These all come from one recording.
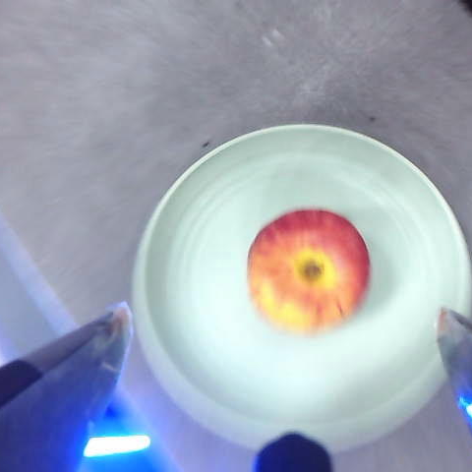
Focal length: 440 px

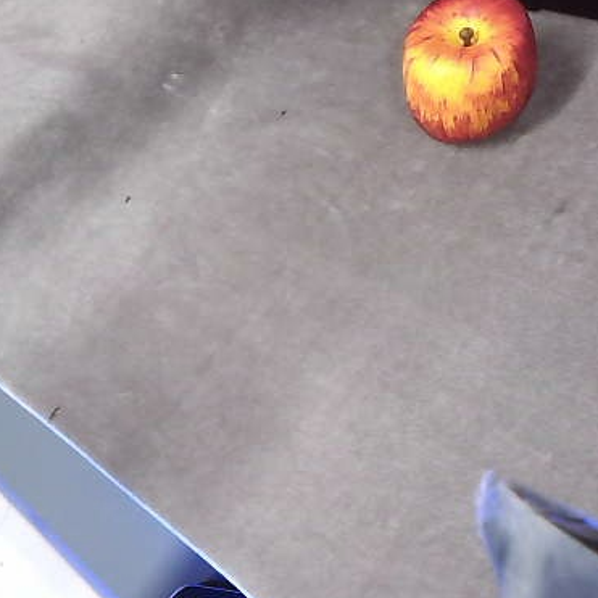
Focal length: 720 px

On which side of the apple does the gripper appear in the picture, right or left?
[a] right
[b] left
b
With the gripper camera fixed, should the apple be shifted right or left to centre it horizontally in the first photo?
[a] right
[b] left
b
